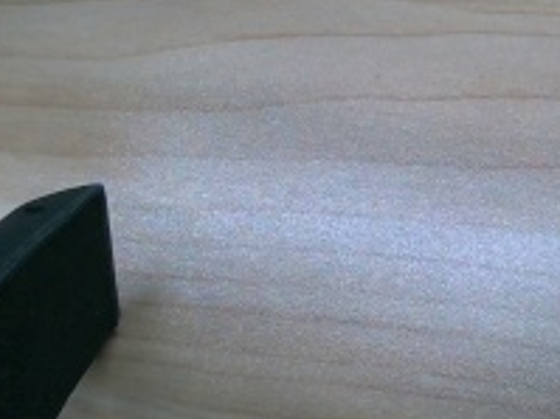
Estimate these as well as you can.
What distance is pixel (158,288) from the camera at?
a) 5 cm b) 13 cm c) 3 cm d) 8 cm
d
Pixel (257,369) — depth?
a) 69 cm b) 16 cm c) 33 cm d) 7 cm
d
Say the depth of pixel (226,395).
a) 14 cm b) 7 cm c) 4 cm d) 2 cm
b
What depth does the camera see pixel (491,181) at?
a) 5 cm b) 8 cm
b
